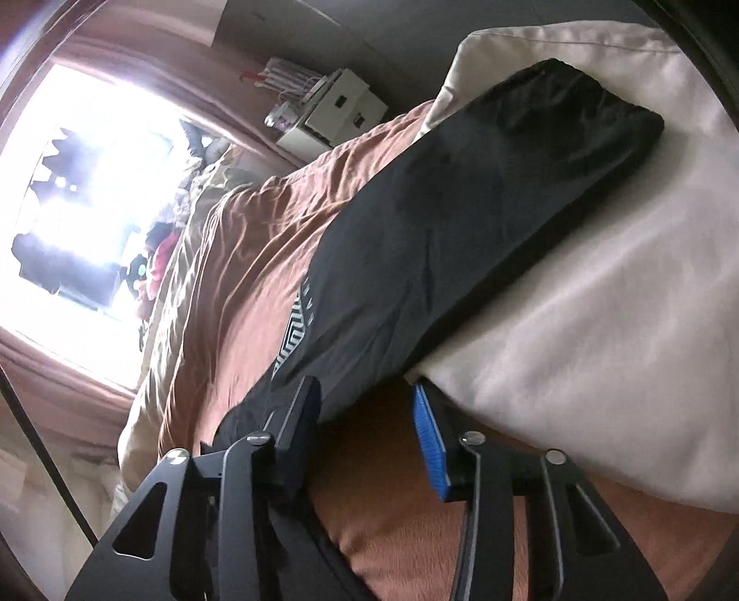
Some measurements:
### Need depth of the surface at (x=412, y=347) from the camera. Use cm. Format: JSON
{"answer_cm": 11.5}

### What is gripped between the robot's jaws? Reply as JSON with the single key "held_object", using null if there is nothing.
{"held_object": null}

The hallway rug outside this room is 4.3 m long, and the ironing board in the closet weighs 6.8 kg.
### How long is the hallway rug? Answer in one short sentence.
The hallway rug is 4.3 m long.

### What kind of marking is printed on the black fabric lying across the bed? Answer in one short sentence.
It has a pale geometric pattern of nested angular lines.

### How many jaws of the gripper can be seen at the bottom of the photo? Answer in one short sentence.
Two gripper jaws can be seen.

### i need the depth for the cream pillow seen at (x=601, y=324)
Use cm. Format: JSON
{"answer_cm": 7.5}

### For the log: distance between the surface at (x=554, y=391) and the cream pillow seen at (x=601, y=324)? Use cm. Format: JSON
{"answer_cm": 2.9}

